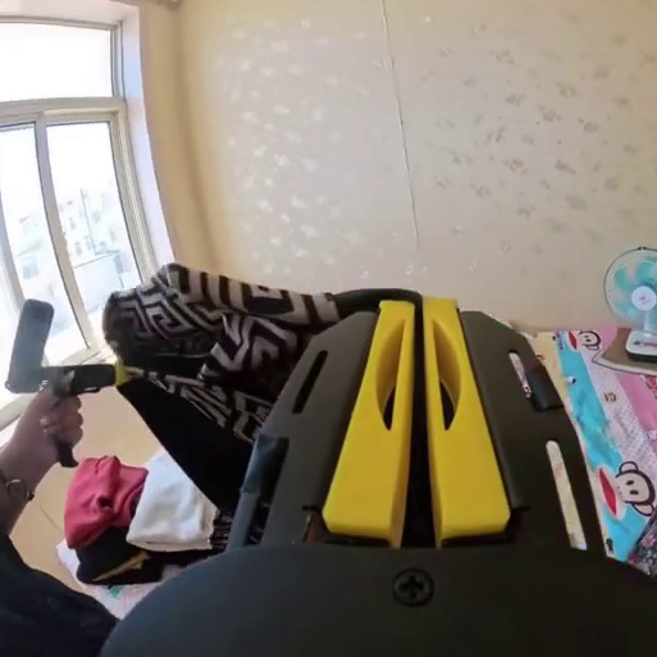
Along the camera's viewing axis, the surface at (492, 228) is 4.6 feet out.
The estimated depth of the surface at (428, 104) from the camera is 4.2 feet.
The image puts the surface at (486, 240) at a depth of 4.7 feet.
The surface at (529, 146) has a depth from the camera of 3.9 feet.
The surface at (452, 231) is at a depth of 4.9 feet.
The segment joining the surface at (651, 409) and the surface at (428, 104) has a length of 4.8 feet.
The camera is separated from the surface at (651, 409) by 2.8 feet.
The camera sees the surface at (387, 223) at a depth of 5.3 feet.
